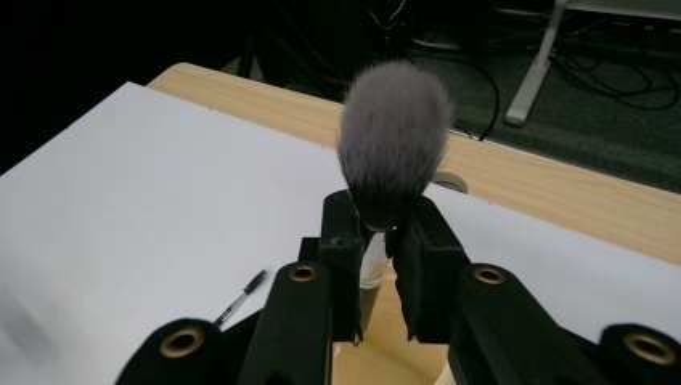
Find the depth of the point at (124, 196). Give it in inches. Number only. 17
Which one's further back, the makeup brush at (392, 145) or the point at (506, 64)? point at (506, 64)
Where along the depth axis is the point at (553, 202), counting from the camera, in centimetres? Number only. 35
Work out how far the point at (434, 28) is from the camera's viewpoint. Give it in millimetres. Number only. 1660
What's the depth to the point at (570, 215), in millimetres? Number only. 341
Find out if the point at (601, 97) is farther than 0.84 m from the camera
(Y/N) Y
